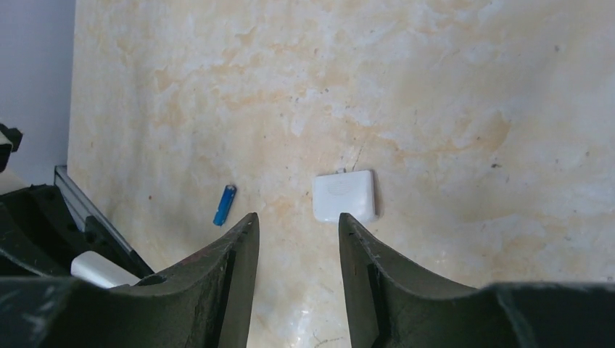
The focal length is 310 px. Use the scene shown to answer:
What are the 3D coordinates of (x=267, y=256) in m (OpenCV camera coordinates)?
(-0.036, 0.071, 0.277)

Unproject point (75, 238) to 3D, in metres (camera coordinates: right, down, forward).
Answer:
(-0.205, 0.055, 0.273)

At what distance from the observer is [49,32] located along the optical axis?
55.7 centimetres

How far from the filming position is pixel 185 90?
342 millimetres

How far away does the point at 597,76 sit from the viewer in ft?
0.459

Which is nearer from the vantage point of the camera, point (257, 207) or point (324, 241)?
point (324, 241)

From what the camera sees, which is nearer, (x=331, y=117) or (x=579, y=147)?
(x=579, y=147)

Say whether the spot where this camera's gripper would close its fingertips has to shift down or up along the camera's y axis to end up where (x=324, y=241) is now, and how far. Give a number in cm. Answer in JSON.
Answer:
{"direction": "down", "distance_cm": 2.9}

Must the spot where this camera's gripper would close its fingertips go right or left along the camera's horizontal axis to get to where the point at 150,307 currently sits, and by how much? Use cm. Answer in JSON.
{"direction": "left", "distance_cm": 1.8}

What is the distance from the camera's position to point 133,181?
43.2cm

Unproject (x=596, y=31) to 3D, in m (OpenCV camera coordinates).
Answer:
(0.129, -0.065, 0.139)

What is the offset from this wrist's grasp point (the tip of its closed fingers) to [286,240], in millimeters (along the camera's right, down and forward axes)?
(-14, 33, 113)

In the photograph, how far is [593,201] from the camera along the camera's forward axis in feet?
0.468

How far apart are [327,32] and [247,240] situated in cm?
17.6

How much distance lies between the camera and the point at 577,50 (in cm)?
14.3

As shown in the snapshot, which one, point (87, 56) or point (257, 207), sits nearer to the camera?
point (257, 207)

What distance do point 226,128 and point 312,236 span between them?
136 mm

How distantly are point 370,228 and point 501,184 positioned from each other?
83 mm

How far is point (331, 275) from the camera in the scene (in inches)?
9.26

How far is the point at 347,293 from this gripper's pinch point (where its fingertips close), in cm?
4.3

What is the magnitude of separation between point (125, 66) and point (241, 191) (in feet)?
0.942

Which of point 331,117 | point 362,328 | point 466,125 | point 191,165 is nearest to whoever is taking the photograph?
point 362,328

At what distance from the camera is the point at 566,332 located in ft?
0.101

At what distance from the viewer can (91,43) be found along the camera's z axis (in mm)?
500

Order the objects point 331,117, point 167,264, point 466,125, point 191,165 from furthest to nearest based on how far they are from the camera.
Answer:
point 167,264, point 191,165, point 331,117, point 466,125

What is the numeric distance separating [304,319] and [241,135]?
0.169 meters

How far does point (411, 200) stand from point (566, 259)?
0.079m
